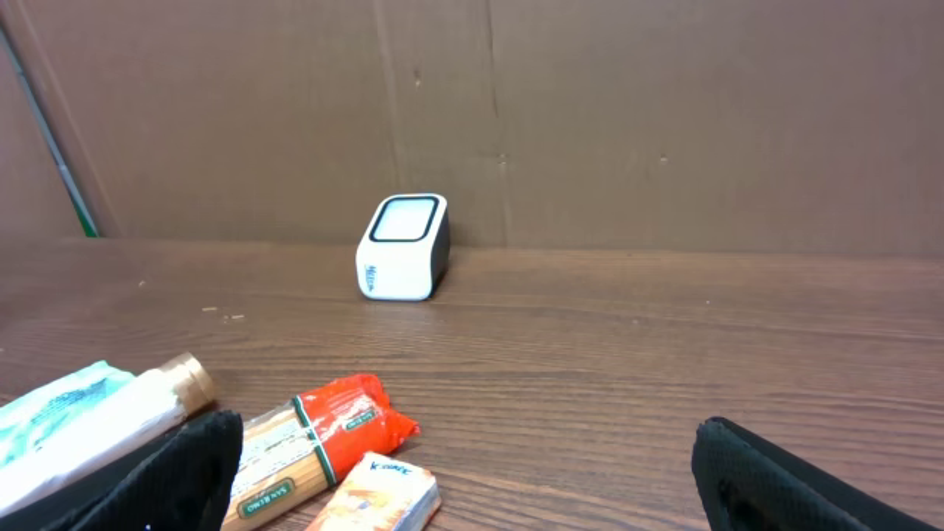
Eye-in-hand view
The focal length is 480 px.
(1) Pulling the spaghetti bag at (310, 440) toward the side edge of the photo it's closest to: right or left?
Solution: left
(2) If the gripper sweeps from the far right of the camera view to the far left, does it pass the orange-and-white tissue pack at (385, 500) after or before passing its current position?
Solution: after
